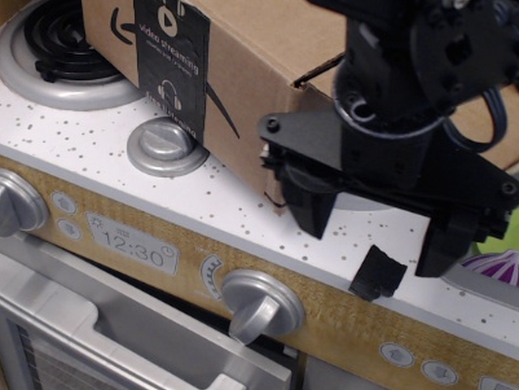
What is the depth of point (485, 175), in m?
0.290
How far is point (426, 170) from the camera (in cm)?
29.4
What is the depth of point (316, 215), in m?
0.340
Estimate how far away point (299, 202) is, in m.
0.329
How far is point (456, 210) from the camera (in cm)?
30.0
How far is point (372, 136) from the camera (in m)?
0.256
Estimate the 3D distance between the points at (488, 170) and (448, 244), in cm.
3.4
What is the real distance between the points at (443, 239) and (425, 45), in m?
0.118
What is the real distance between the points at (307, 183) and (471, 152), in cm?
6.4
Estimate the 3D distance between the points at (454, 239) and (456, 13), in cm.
12.2
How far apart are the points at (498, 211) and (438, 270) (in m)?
0.047
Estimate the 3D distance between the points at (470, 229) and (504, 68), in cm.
7.9
